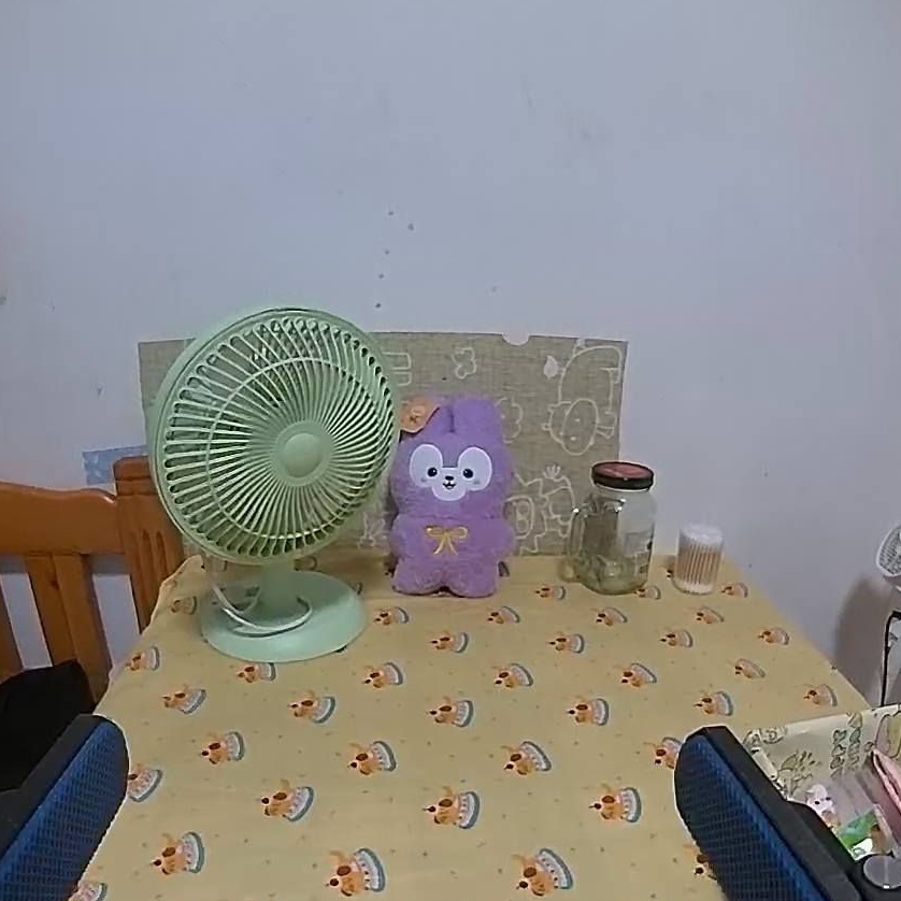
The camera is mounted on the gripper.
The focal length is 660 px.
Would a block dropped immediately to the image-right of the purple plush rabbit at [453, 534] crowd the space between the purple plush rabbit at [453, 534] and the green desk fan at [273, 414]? No.
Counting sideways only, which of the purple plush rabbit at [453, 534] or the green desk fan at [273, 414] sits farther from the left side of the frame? The purple plush rabbit.
